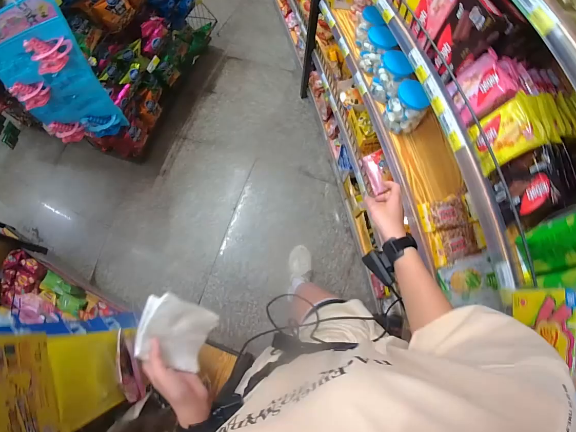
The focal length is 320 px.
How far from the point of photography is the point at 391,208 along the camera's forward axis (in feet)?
1.747

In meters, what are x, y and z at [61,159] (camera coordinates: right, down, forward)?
(-1.365, -0.319, 1.513)

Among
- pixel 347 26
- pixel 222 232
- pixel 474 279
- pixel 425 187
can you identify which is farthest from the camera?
pixel 222 232

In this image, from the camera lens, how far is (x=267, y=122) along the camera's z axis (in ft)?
5.330

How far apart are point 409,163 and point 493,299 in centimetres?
43.0

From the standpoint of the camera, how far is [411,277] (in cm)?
45.1

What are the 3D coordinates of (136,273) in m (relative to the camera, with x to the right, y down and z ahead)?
(-0.745, 0.284, 1.403)

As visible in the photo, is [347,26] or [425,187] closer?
[425,187]

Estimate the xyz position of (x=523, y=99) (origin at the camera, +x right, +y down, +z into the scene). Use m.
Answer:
(0.397, -0.194, 0.396)

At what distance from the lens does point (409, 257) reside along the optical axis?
0.464 meters

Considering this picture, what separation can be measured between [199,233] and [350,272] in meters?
0.735

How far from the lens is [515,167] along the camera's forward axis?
0.425 m

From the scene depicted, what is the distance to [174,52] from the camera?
1577 mm

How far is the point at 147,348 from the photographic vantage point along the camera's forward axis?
358 mm

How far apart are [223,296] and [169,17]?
1399 mm

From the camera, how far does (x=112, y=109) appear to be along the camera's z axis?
3.071ft

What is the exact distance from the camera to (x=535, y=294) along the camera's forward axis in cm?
36.1

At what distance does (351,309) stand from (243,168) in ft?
3.464

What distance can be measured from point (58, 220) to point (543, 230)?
203.6 centimetres

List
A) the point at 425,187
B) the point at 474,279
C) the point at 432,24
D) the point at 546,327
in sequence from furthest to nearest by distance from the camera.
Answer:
the point at 425,187, the point at 474,279, the point at 432,24, the point at 546,327

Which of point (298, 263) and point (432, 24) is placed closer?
point (432, 24)

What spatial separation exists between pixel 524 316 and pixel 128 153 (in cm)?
161.0

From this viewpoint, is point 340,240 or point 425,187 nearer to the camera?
point 425,187
